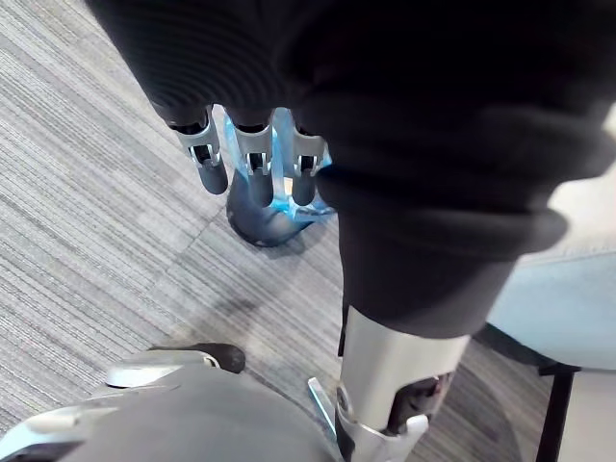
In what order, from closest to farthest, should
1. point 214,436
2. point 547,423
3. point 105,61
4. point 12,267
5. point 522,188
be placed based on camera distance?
point 522,188 → point 214,436 → point 12,267 → point 105,61 → point 547,423

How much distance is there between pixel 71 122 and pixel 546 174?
71.7 cm

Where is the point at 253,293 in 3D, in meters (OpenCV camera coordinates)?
(-0.127, 0.110, 0.595)

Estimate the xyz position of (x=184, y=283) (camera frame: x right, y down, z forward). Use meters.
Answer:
(-0.248, 0.083, 0.548)

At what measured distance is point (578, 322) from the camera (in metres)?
0.575

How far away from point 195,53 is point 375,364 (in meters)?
0.090

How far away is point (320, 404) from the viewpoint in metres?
0.581

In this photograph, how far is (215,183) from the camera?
0.541 ft

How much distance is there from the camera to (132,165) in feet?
1.832

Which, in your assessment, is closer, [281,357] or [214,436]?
[214,436]

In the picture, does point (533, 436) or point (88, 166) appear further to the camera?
point (533, 436)

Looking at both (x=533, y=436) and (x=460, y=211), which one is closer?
(x=460, y=211)

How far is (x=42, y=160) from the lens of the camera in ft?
1.645

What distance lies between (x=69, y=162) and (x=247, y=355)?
0.478m

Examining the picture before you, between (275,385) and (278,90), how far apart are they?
598 mm

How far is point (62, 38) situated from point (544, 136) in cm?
83.0

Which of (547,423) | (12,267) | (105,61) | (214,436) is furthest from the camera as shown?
(547,423)

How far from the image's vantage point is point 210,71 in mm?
74

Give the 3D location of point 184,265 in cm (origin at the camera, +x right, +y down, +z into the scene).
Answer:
(-25.1, 4.9, 55.5)

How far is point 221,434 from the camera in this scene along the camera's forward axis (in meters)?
0.118

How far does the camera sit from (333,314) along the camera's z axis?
2.157 feet

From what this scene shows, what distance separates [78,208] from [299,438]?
0.573 metres

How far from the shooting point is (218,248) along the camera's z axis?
58.8 centimetres
